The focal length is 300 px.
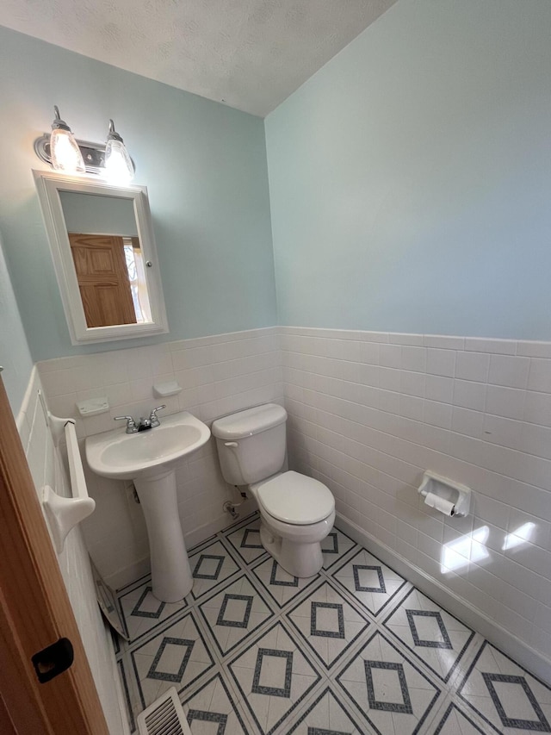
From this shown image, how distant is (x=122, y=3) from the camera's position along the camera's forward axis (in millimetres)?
968

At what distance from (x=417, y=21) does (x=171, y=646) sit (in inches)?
98.9

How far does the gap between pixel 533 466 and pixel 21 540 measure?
1.30 metres

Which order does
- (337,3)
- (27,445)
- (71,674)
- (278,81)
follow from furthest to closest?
(278,81), (337,3), (27,445), (71,674)

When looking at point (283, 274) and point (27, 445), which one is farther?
point (283, 274)

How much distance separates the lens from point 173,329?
1.51 m

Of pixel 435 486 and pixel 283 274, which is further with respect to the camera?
pixel 283 274

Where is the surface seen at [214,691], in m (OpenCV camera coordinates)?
(-0.22, 1.19, 1.09)

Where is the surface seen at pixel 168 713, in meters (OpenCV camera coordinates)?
(-0.37, 1.20, 1.04)

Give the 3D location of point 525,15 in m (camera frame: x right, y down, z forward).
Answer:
(0.67, -0.94, 0.79)

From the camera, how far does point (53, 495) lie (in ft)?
2.00

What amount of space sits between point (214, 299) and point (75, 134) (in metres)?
0.84

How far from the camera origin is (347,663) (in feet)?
3.76

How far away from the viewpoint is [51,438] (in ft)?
3.37

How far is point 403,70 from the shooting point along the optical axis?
1.05 metres

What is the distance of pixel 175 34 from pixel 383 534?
2.32 meters

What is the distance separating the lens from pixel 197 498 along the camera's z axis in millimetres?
1722

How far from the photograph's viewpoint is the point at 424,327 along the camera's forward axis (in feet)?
3.84

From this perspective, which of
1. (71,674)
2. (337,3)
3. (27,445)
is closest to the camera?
(71,674)

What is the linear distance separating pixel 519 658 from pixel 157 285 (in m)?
2.07

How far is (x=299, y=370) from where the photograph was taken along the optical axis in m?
1.82

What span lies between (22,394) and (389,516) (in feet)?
5.09

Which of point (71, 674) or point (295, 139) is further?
point (295, 139)
